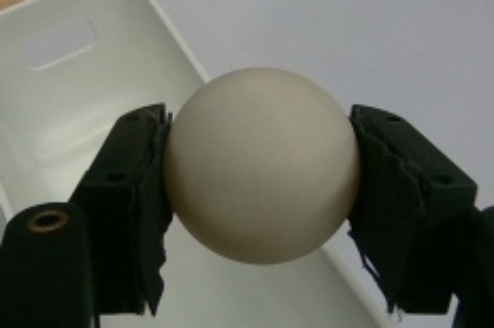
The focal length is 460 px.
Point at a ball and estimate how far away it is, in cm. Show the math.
Position in the image: (260, 165)
Endpoints: (165, 166), (358, 166)
Size in the image = 358 - 165 = 193 px
Physical size: about 3.8 cm
Distance from the camera = focal length * physical size / size in the image = 460 * 3.8 / 193 = 9.1 cm
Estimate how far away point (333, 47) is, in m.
0.33
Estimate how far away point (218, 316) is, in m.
0.24
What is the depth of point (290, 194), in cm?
8.3
